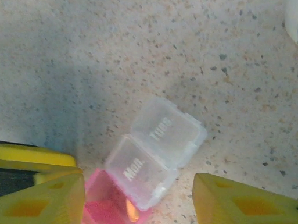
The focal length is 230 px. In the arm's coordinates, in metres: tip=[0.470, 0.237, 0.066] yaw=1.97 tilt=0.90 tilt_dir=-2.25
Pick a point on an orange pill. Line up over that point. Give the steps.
Orange pill: at (132, 210)
Where the gripper would land: (175, 181)
Offset right in the image ≈ -0.034 m
Offset up in the image ≈ -0.018 m
Image right, in the arm's axes = (cos(yaw), sin(yaw)) = (cos(1.97), sin(1.97)) = (-0.389, 0.921)
Image up, in the arm's axes = (-sin(yaw), cos(yaw)) = (-0.921, -0.389)
Move = offset right · image right + offset up · image up = -0.034 · (-0.389, 0.921) + (-0.018) · (-0.921, -0.389) = (0.030, -0.024) m
Target = tip + move = (0.470, 0.237) + (0.030, -0.024) = (0.500, 0.213) m
Distance to move = √(0.030² + (-0.024)²) = 0.038 m
Lined up to begin with (within 0.02 m)? 0.038 ≥ 0.02, so no
